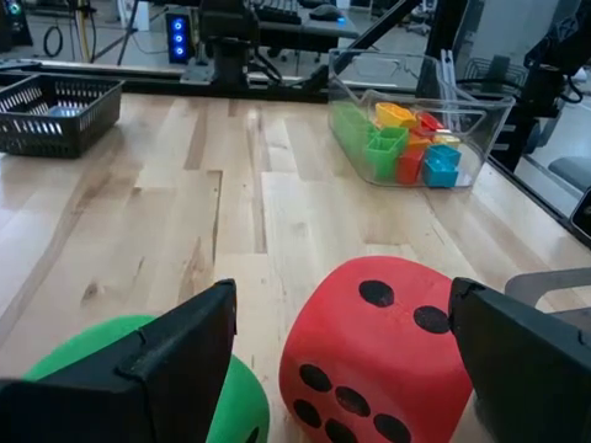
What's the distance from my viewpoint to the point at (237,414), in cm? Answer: 14.6 cm
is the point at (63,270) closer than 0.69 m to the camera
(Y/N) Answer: Y
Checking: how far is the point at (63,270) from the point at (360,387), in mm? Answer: 249 mm
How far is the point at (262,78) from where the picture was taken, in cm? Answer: 74.2 cm
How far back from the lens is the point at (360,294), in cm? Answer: 18.6 cm
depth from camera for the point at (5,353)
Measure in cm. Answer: 24.0 cm
